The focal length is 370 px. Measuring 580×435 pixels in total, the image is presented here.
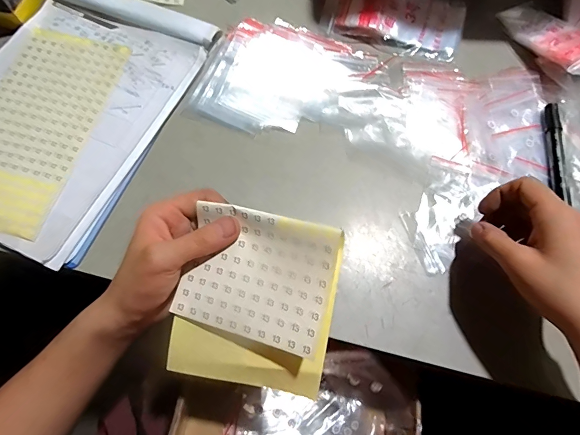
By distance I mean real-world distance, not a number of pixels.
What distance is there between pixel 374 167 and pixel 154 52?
28.9 centimetres

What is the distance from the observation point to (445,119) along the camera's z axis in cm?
41.4

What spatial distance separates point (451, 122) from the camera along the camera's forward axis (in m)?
0.41

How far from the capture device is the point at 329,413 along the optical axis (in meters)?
0.44

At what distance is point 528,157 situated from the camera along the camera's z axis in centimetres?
40.2

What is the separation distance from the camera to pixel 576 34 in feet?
1.39

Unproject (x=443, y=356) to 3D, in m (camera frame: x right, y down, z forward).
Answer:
(0.138, 0.125, 0.335)

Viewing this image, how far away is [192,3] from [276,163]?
0.841 ft

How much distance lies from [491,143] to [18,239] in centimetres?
49.1

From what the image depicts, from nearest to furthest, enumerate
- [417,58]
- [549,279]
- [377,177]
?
[549,279] < [377,177] < [417,58]

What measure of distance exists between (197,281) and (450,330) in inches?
9.15

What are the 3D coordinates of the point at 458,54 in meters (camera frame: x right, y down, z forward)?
(0.208, -0.201, 0.458)

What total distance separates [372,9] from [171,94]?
0.850 ft

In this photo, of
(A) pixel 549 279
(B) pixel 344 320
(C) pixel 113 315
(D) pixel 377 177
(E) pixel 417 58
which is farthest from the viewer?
(E) pixel 417 58

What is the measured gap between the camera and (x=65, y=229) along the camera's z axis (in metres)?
0.35

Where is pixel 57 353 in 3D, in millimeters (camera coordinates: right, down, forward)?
(-195, 115, 312)

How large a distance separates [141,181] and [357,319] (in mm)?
261

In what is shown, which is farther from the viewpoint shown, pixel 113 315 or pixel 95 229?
pixel 95 229

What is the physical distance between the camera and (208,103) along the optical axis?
415 millimetres

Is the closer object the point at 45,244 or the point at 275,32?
the point at 45,244

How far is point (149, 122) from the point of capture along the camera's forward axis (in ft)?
1.32

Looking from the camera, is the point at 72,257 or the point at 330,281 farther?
the point at 72,257

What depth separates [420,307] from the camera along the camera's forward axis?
350mm
